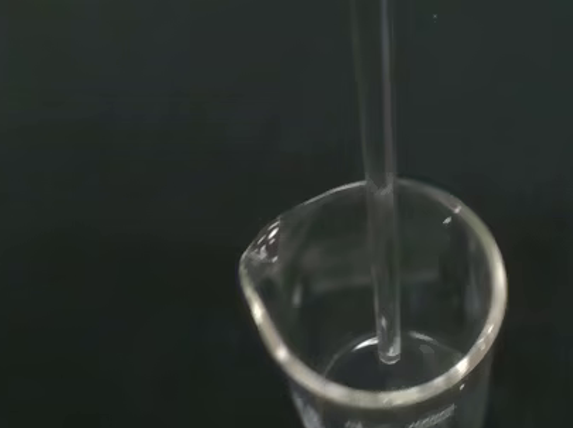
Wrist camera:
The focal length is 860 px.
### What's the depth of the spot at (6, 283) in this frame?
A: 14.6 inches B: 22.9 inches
A

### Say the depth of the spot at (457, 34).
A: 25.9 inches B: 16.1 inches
B

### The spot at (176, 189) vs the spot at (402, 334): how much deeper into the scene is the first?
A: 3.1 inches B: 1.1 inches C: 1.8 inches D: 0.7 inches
A

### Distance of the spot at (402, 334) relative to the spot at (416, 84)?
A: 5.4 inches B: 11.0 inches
A

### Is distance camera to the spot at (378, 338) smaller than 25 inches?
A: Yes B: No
A

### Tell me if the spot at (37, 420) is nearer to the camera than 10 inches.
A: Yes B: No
B

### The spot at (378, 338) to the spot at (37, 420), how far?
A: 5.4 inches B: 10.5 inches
A

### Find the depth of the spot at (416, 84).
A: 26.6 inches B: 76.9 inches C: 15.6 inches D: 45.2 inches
C

